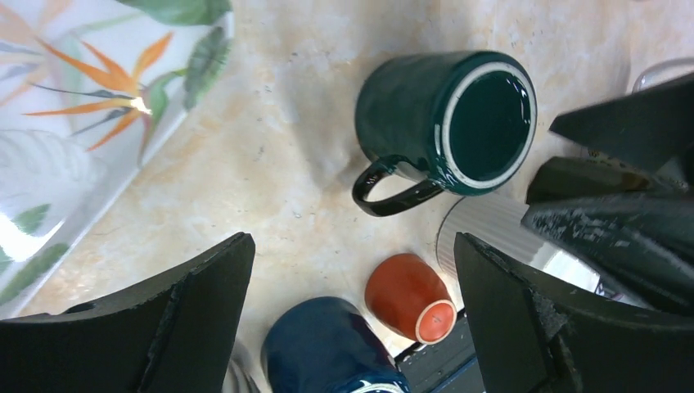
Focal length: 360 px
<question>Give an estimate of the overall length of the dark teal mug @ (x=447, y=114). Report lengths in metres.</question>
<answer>0.112 m</answer>
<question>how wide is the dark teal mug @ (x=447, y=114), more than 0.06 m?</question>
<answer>Yes</answer>
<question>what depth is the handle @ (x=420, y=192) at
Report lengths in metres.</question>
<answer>0.208 m</answer>
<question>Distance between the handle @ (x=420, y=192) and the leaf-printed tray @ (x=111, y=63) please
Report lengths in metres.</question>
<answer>0.180 m</answer>
